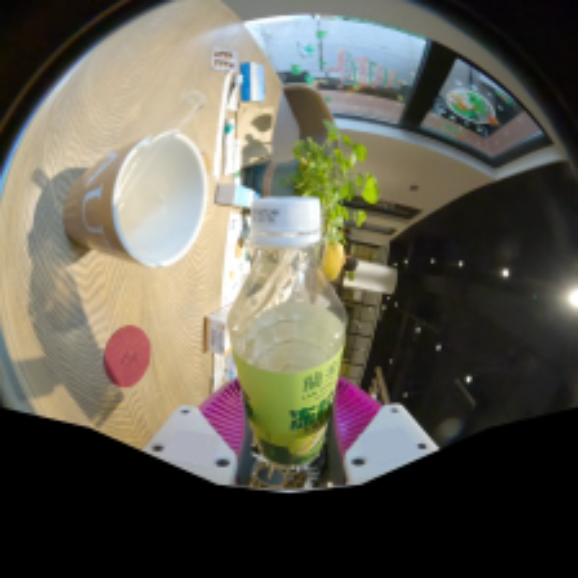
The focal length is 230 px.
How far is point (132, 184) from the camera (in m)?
0.13
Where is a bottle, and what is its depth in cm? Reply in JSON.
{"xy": [287, 323], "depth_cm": 8.3}
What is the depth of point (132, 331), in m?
0.24
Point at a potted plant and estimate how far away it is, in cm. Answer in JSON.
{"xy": [328, 171], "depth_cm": 43.6}
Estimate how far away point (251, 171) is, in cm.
47.2
